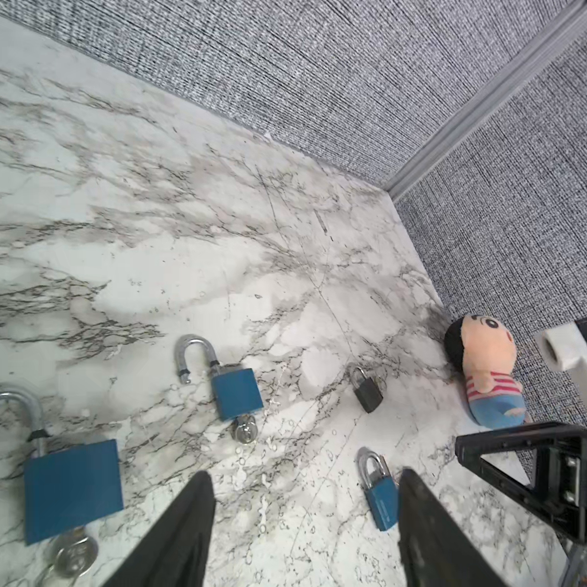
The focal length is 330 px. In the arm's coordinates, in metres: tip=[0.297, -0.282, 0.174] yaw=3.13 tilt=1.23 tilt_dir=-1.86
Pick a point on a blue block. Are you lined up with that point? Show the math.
Blue block: at (72, 480)
Going straight down, the gripper lands at: (130, 539)
Gap right in the picture ~ -0.041 m
Gap up in the picture ~ 0.023 m
Picture right, in the arm's axes = (cos(yaw), sin(yaw)) = (cos(3.13), sin(3.13)) = (-1.000, 0.012)
Picture up, in the arm's axes = (-sin(yaw), cos(yaw)) = (-0.012, -1.000)
Move = gap right * picture right + gap up * picture up = -0.041 * (-1.000, 0.012) + 0.023 * (-0.012, -1.000) = (0.041, -0.023) m
Target = tip + move = (0.297, -0.282) + (0.041, -0.023) = (0.338, -0.305) m
Distance to move = sqrt(0.041**2 + (-0.023)**2) = 0.047 m
Lined up (within 0.02 m)? 0.047 >= 0.02, so no
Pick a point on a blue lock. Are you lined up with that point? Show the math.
Blue lock: at (379, 504)
Going straight down, the gripper lands at: (130, 539)
Gap right in the picture ~ 0.005 m
Gap up in the picture ~ -0.006 m, after correcting for the viewing angle (in raw pixels, the point is above the landing spot)
Picture right, in the arm's axes = (cos(yaw), sin(yaw)) = (cos(3.13), sin(3.13)) = (-1.000, 0.012)
Picture up, in the arm's axes = (-sin(yaw), cos(yaw)) = (-0.012, -1.000)
Move = gap right * picture right + gap up * picture up = 0.005 * (-1.000, 0.012) + (-0.006) * (-0.012, -1.000) = (-0.005, 0.006) m
Target = tip + move = (0.297, -0.282) + (-0.005, 0.006) = (0.292, -0.276) m
Distance to move = sqrt((-0.005)**2 + 0.006**2) = 0.008 m
Lined up (within 0.02 m)? 0.008 < 0.02, so yes
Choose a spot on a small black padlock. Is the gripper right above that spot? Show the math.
Small black padlock: at (369, 396)
Going straight down, the gripper lands at: (130, 539)
Gap right in the picture ~ 0.218 m
Gap up in the picture ~ 0.134 m
Picture right, in the arm's axes = (cos(yaw), sin(yaw)) = (cos(3.13), sin(3.13)) = (-1.000, 0.012)
Picture up, in the arm's axes = (-sin(yaw), cos(yaw)) = (-0.012, -1.000)
Move = gap right * picture right + gap up * picture up = 0.218 * (-1.000, 0.012) + 0.134 * (-0.012, -1.000) = (-0.220, -0.131) m
Target = tip + move = (0.297, -0.282) + (-0.220, -0.131) = (0.077, -0.413) m
Distance to move = sqrt((-0.220)**2 + (-0.131)**2) = 0.256 m
Lined up (within 0.02 m)? 0.256 >= 0.02, so no
